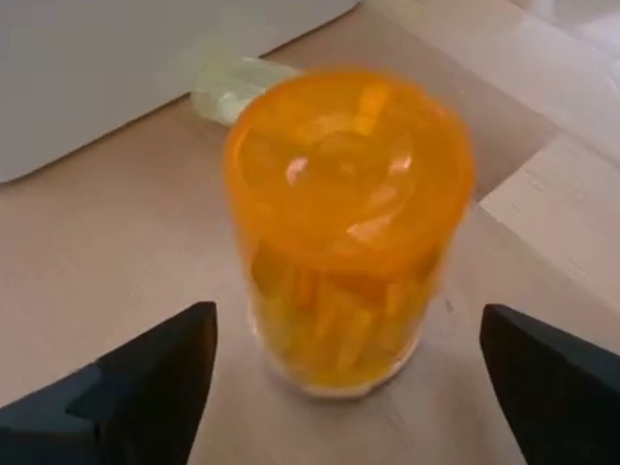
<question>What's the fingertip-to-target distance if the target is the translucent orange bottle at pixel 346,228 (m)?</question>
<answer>0.045 metres</answer>
